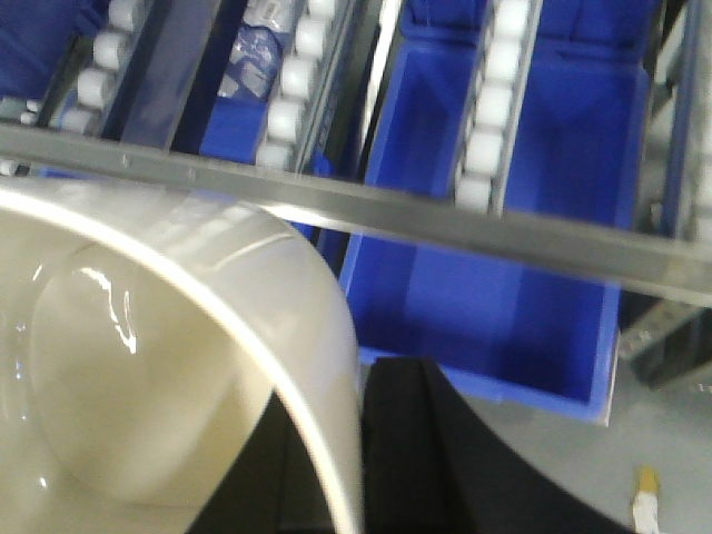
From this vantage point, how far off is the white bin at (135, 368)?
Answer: 14.8 cm
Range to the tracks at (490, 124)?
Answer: 38.3 cm
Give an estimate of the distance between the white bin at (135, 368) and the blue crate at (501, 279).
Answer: 80.4 cm
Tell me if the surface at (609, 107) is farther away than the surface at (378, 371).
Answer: yes
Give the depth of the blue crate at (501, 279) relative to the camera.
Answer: 89.6 cm
